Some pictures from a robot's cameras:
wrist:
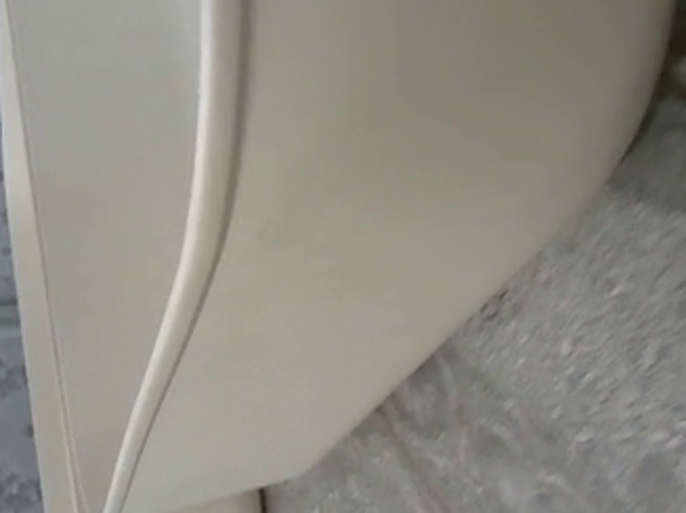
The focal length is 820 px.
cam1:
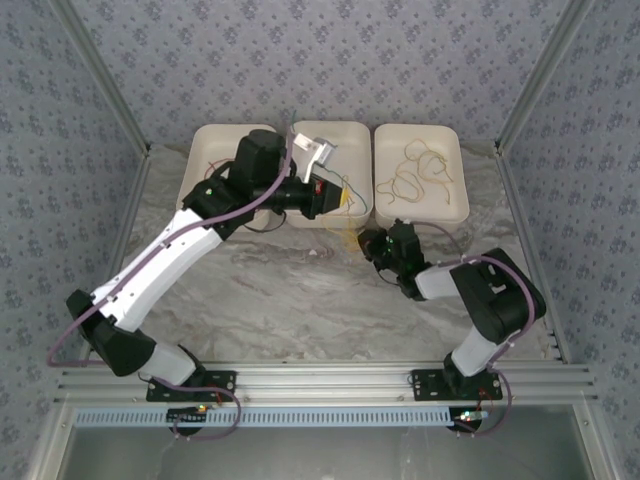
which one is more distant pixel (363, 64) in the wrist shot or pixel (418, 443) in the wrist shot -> Pixel (418, 443) in the wrist shot.
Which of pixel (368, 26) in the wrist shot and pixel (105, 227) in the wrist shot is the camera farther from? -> Pixel (105, 227) in the wrist shot.
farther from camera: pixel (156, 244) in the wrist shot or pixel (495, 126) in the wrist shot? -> Pixel (156, 244) in the wrist shot.
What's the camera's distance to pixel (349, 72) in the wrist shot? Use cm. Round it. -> About 9 cm.
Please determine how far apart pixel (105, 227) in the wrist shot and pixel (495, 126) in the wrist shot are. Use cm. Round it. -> About 25 cm.
